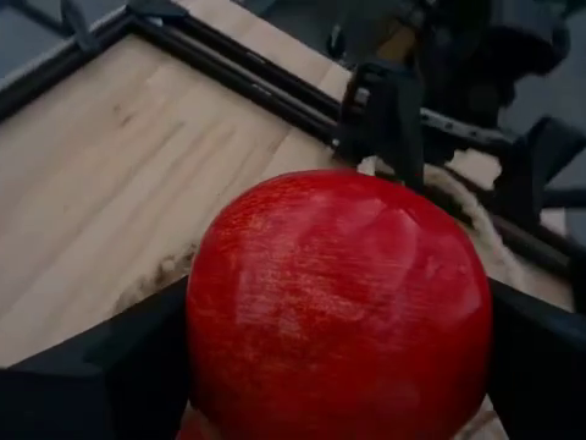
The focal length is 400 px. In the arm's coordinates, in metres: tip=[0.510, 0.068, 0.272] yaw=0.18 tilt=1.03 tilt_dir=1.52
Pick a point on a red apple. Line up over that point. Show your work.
Red apple: at (340, 297)
Spot straight below the gripper: (337, 292)
Gap right in the picture: about -0.014 m
Gap up in the picture: about -0.017 m
Picture right, in the arm's axes = (cos(yaw), sin(yaw)) = (cos(0.18), sin(0.18)) = (0.984, 0.179)
Picture up, in the arm's axes = (-sin(yaw), cos(yaw)) = (-0.179, 0.984)
Move = gap right * picture right + gap up * picture up = -0.014 * (0.984, 0.179) + (-0.017) * (-0.179, 0.984) = (-0.011, -0.019) m
Target = tip + move = (0.510, 0.068) + (-0.011, -0.019) = (0.499, 0.049) m
Length of the move = sqrt((-0.011)^2 + (-0.019)^2) = 0.022 m
Lined up already (within 0.02 m)? 0.022 >= 0.02, so no
